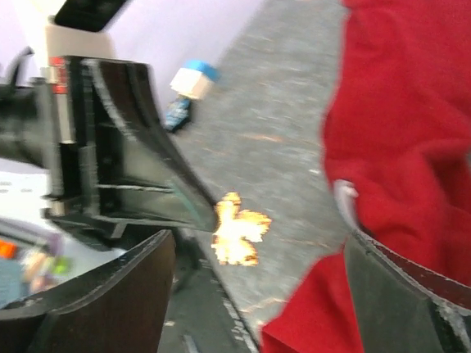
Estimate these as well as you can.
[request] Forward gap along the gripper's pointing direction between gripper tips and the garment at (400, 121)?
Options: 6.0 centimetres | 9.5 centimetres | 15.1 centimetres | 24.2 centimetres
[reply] 15.1 centimetres
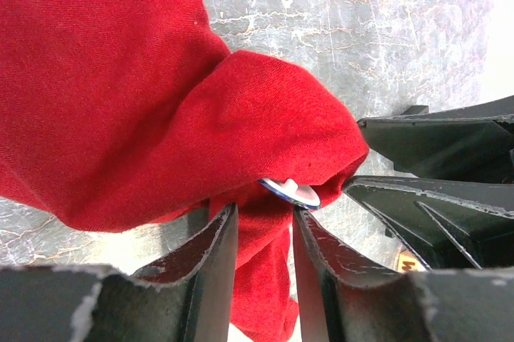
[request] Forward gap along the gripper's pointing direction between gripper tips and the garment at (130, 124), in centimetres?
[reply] 1.9 centimetres
